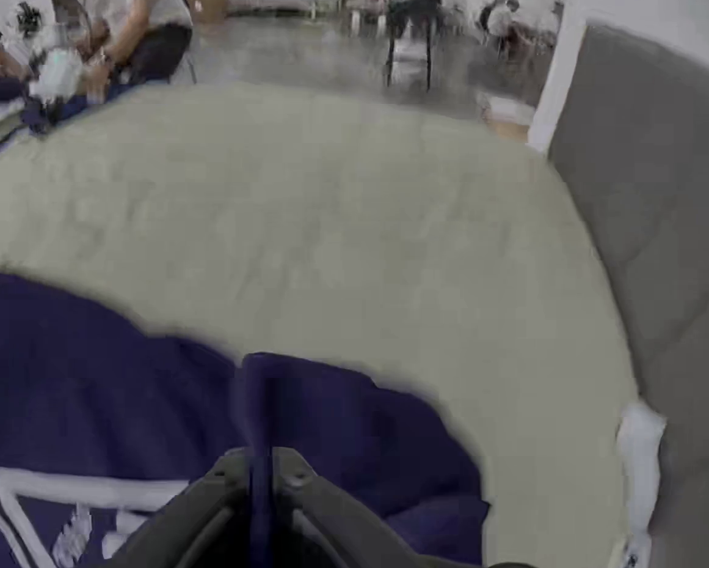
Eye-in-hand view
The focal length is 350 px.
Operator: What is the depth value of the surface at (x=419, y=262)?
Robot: The surface at (x=419, y=262) sits about 16.8 in away.
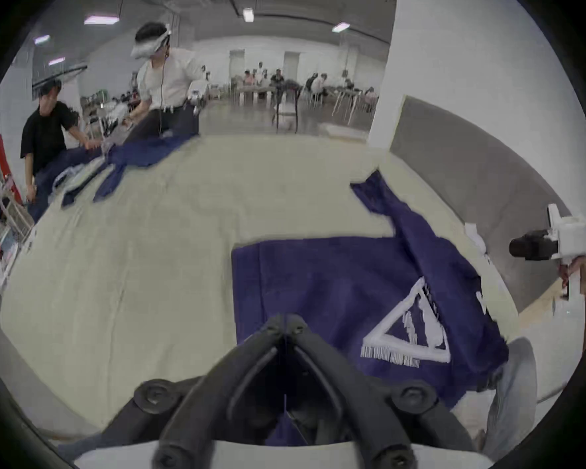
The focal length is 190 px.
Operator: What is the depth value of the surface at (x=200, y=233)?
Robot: The surface at (x=200, y=233) sits about 15.1 in away.
